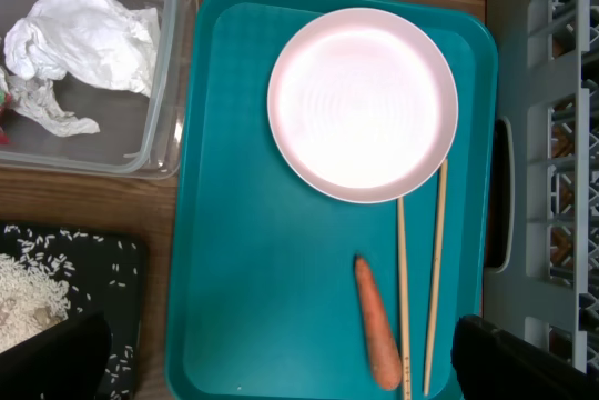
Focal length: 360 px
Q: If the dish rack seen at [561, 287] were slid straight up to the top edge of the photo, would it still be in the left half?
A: no
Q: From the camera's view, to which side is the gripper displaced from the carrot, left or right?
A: left
